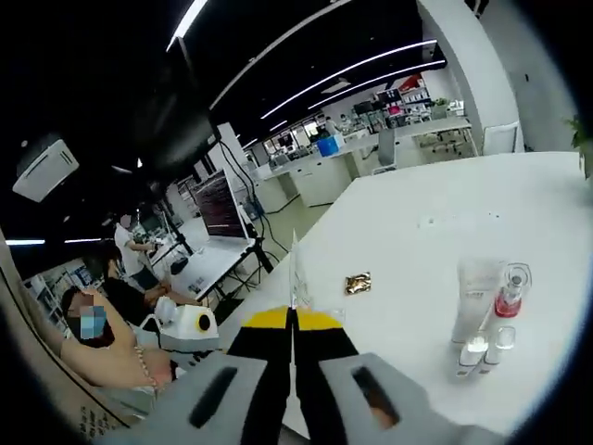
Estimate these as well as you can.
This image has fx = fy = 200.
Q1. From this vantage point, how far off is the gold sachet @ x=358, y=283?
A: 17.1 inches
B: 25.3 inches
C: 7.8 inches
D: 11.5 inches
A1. A

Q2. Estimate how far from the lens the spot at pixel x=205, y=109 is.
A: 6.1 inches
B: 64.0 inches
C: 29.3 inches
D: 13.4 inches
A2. D

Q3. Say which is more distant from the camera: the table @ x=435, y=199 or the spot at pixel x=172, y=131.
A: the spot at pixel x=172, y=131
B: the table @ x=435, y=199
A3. B

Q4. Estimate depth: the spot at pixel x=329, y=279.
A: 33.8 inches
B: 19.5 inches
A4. B

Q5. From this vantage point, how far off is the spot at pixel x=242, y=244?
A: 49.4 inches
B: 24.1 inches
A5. B

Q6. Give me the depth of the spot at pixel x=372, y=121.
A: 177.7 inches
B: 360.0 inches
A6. A

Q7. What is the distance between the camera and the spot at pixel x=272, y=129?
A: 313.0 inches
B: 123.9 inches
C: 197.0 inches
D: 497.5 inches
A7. C

